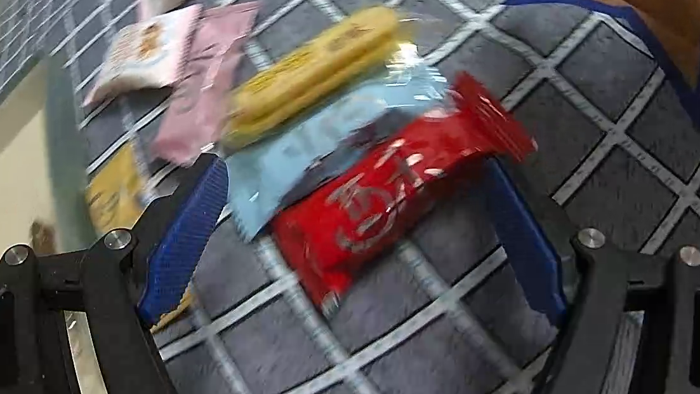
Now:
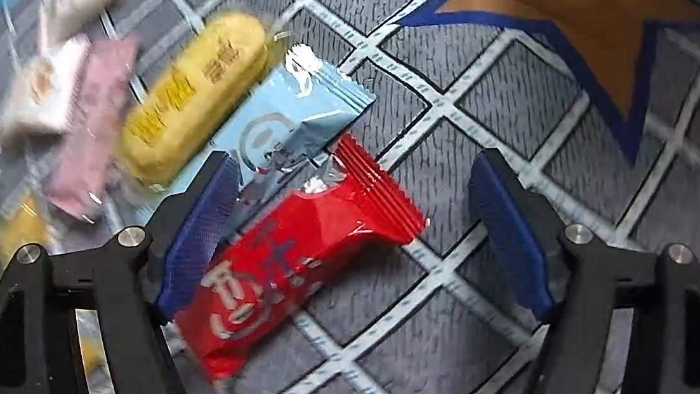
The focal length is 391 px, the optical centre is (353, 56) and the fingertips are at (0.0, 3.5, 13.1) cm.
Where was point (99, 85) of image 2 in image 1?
[216, 47]
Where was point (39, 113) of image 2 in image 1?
[146, 71]
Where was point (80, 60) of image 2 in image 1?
[191, 24]
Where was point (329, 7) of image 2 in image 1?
out of view
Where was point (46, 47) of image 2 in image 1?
[149, 14]
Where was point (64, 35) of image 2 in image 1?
[169, 3]
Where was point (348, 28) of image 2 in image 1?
[460, 5]
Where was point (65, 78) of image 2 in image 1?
[174, 40]
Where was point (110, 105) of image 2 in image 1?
[227, 65]
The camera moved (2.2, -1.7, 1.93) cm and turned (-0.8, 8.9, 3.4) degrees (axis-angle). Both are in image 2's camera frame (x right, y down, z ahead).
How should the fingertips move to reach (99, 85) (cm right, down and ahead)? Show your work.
In image 1: (216, 47)
Lens distortion: too large to triangulate
Depth by eye ≈ 15.7 cm
Right of the camera ≈ -12.1 cm
Down from the camera ≈ 1.4 cm
Offset = (right, down, depth) - fingertips = (-12.1, 1.4, 15.7) - (0.0, 3.5, 13.1) = (-12.1, -2.1, 2.6) cm
Between the fingers? no
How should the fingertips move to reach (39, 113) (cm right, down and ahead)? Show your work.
In image 1: (146, 71)
Lens distortion: too large to triangulate
Depth by eye ≈ 15.1 cm
Right of the camera ≈ -16.1 cm
Down from the camera ≈ 2.9 cm
Offset = (right, down, depth) - fingertips = (-16.1, 2.9, 15.1) - (0.0, 3.5, 13.1) = (-16.1, -0.6, 2.0) cm
Between the fingers? no
